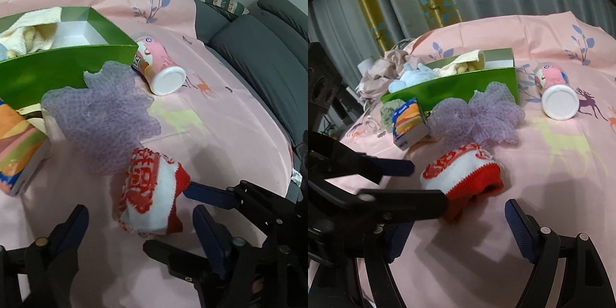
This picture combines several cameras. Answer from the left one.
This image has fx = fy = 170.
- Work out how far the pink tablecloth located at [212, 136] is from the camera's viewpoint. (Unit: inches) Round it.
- Roughly 10 in from the viewpoint.
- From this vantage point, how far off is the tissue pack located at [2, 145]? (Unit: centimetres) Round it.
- About 8 cm from the camera.
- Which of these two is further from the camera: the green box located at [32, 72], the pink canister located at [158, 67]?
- The pink canister lies farther out.
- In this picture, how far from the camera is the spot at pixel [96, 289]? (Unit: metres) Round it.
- Roughly 0.09 m.
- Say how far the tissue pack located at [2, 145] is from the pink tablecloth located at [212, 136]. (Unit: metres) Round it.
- My estimate is 0.25 m.
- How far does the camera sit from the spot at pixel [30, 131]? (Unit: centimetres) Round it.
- Depth: 9 cm.
